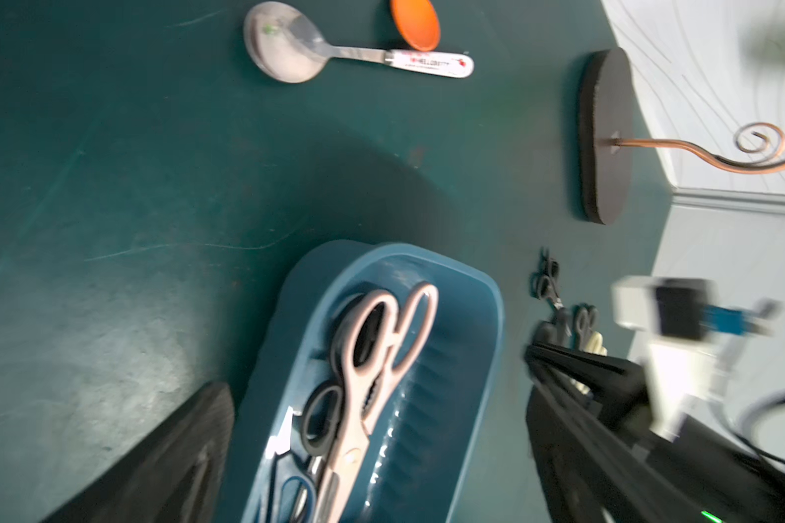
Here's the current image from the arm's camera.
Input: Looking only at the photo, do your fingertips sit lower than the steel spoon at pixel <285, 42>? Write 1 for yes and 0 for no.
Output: 1
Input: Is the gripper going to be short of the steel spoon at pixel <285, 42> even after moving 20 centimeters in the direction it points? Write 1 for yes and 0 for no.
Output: 0
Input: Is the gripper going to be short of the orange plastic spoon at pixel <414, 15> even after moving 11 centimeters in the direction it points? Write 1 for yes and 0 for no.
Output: 1
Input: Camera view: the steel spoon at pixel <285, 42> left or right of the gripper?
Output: left
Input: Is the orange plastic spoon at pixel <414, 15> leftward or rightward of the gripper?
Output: right
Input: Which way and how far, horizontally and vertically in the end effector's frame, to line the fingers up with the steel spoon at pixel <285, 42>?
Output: left by 4.9 centimeters and up by 8.5 centimeters
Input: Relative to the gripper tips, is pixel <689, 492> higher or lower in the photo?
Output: lower
